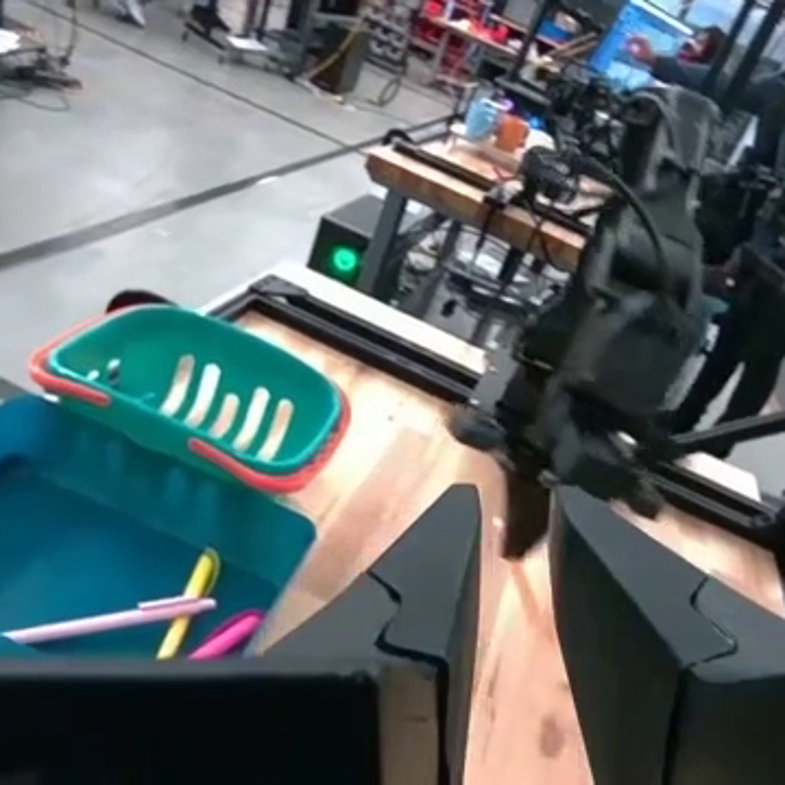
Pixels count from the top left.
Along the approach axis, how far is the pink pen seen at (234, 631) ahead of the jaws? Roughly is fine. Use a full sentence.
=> Moving straight along its axis, the tool tip reaches the level of the pink pen seen at (234, 631) after 32 cm.
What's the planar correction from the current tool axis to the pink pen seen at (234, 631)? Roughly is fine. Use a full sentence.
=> The alignment correction needed for the pink pen seen at (234, 631) in the gripper's frame is 17 cm to the left and 27 cm down.
